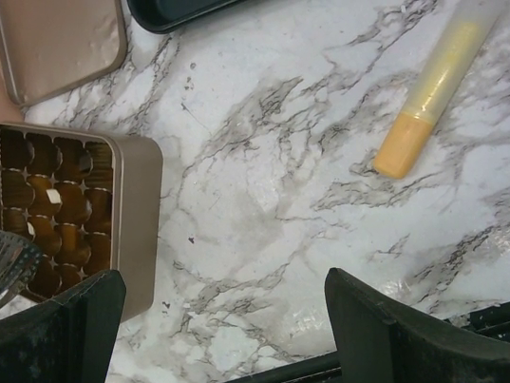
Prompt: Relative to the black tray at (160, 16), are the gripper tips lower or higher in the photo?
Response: Lower

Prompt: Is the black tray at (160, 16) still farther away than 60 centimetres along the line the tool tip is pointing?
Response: No

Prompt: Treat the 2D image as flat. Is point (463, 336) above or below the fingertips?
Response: Below

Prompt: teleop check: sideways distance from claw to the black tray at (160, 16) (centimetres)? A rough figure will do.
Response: 6 centimetres to the left

